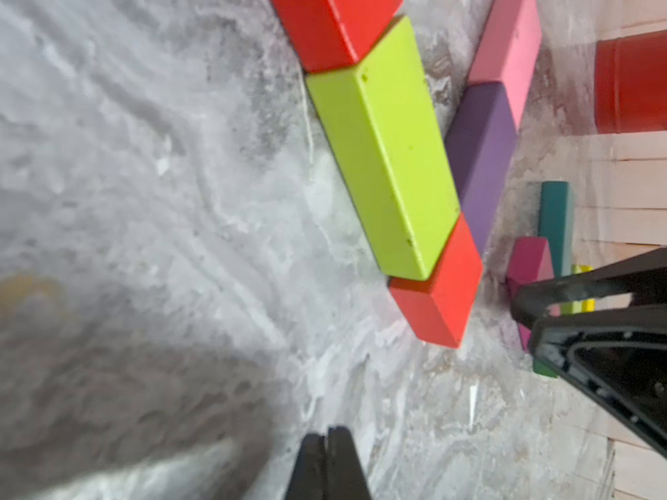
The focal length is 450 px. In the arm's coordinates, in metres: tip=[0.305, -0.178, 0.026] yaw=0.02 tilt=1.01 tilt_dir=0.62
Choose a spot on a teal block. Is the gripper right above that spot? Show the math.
Teal block: pixel (557, 216)
Going straight down, the gripper lands at: (288, 432)
Gap right in the image ≈ 0.223 m
Gap up in the image ≈ 0.042 m
Image right, in the arm's axes = (cos(yaw), sin(yaw)) = (cos(0.02), sin(0.02)) = (1.000, 0.020)
Image up, in the arm's axes = (-sin(yaw), cos(yaw)) = (-0.020, 1.000)
Move = gap right × image right + gap up × image up = 0.223 × (1.000, 0.020) + 0.042 × (-0.020, 1.000) = (0.222, 0.046) m
Target = tip + move = (0.305, -0.178) + (0.222, 0.046) = (0.527, -0.132) m
Distance to move = √(0.222² + 0.046²) = 0.227 m
Lined up (within 0.02 m)? 0.227 ≥ 0.02, so no
